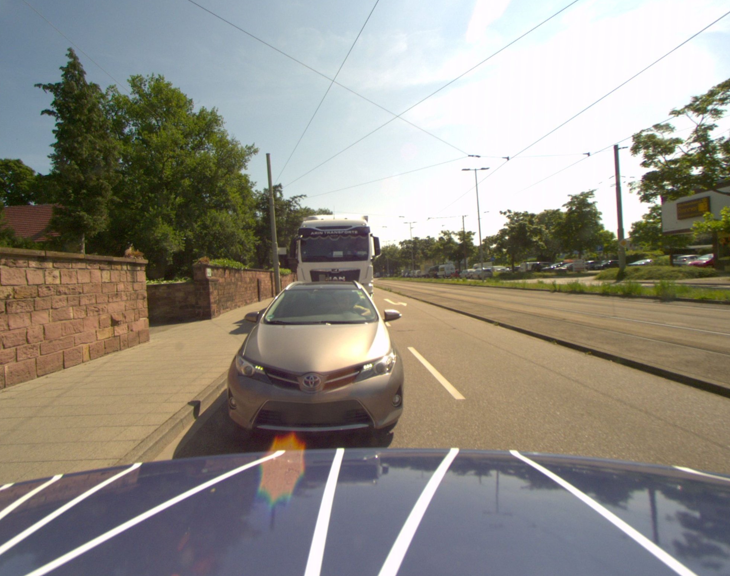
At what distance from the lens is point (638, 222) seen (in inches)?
2125

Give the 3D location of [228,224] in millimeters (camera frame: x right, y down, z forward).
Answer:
(-11856, -5486, 28089)

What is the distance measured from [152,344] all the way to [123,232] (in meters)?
29.3

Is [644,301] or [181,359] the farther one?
[644,301]

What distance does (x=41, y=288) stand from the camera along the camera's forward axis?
493 cm

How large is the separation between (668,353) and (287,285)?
26.6 meters

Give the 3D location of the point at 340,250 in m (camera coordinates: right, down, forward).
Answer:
(-0.98, -1.41, 12.61)

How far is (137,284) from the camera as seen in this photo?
7437 millimetres

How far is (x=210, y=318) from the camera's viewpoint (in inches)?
478

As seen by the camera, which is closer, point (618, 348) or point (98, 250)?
point (618, 348)

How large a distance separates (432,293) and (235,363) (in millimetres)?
22044

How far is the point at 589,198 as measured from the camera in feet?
134

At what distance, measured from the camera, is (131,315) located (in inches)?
281

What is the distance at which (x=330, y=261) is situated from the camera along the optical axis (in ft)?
35.0

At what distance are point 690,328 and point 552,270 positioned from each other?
44.7 m

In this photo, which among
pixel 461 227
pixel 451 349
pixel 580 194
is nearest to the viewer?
pixel 451 349

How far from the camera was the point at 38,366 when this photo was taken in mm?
4835

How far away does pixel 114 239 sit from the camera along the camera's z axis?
97.9ft

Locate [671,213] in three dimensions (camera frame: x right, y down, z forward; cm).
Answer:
(2612, -645, 3093)

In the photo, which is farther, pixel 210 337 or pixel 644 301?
pixel 644 301

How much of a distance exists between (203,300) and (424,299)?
12.1 meters

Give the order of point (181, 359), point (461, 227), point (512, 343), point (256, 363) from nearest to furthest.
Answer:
1. point (256, 363)
2. point (181, 359)
3. point (512, 343)
4. point (461, 227)

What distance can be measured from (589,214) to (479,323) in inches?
1534
